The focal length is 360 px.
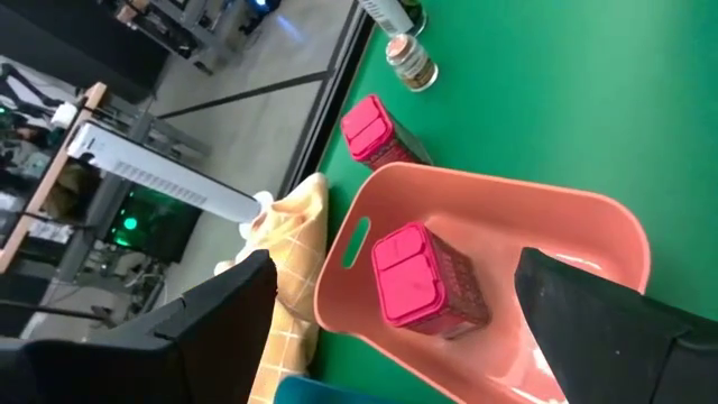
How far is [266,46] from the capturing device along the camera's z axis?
3.34m

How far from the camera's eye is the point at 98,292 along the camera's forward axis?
273.9cm

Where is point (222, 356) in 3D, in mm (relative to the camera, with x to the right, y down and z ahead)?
(-28, 30, 72)

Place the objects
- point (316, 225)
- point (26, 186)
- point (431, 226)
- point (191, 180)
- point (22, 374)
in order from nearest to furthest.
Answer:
1. point (22, 374)
2. point (431, 226)
3. point (316, 225)
4. point (191, 180)
5. point (26, 186)

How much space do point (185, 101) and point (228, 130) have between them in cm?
147.9

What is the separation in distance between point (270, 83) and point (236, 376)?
3.15 metres

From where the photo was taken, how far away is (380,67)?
0.51 m

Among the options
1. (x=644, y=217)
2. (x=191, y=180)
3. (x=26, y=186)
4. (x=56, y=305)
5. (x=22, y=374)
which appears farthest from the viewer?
(x=56, y=305)

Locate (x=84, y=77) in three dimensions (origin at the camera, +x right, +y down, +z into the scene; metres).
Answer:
(-2.828, -1.305, 3.668)

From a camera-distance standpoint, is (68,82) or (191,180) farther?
(68,82)

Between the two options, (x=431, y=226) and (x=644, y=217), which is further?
(x=431, y=226)

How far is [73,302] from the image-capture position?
8.670 ft

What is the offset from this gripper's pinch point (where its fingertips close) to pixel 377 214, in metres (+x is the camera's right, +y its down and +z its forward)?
(0.004, -0.011, 0.216)

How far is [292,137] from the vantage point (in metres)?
2.39

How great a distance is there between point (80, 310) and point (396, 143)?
327.1 cm

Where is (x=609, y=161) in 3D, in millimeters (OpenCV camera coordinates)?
(189, -34, 275)

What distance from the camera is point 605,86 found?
300 mm

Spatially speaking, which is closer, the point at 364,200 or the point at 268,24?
the point at 364,200

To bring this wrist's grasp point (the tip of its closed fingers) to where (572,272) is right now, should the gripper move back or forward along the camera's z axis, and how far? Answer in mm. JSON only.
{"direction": "back", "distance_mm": 23}

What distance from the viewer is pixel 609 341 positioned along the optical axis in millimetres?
70

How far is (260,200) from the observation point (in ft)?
6.93

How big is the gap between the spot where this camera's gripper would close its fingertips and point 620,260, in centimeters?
18.7

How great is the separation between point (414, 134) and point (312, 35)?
110.01 inches

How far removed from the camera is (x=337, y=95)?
1.731 ft

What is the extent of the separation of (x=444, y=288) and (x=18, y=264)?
3143mm

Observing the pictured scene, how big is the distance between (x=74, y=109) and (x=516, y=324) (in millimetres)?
3135

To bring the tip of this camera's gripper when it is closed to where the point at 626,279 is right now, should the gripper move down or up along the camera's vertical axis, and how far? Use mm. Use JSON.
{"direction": "down", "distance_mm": 26}
